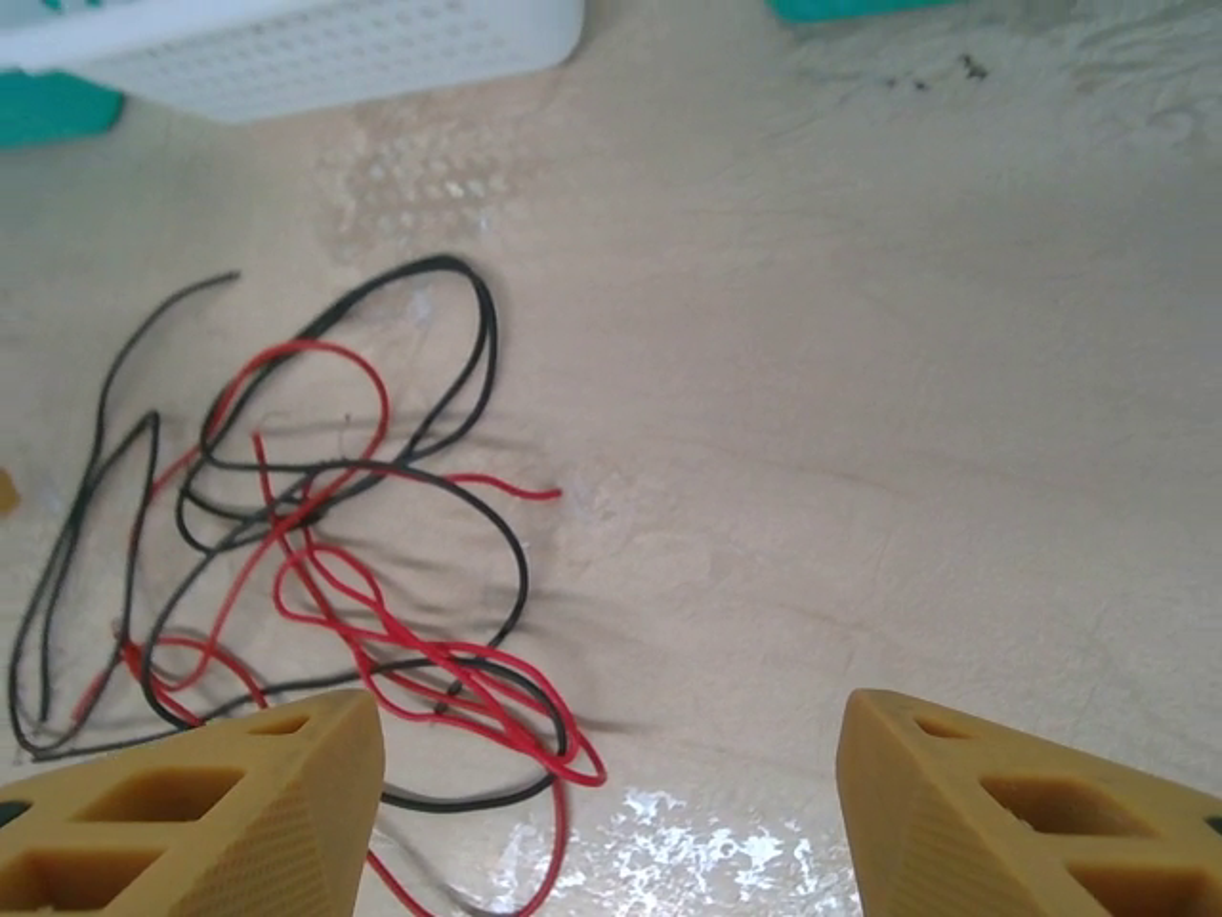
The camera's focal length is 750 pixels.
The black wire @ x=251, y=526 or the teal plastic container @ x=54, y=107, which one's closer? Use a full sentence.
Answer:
Looking at the teal plastic container @ x=54, y=107 and the black wire @ x=251, y=526, the camera sits closer to the black wire.
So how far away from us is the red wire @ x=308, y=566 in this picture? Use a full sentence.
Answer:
The photo places the red wire @ x=308, y=566 at a depth of 30.6 cm.
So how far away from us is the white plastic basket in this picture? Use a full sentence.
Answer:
The white plastic basket appears at a camera distance of 28.0 cm.
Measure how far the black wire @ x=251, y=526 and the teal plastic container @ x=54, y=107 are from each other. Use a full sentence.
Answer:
The real-world distance between the black wire @ x=251, y=526 and the teal plastic container @ x=54, y=107 is approximately 24.7 cm.
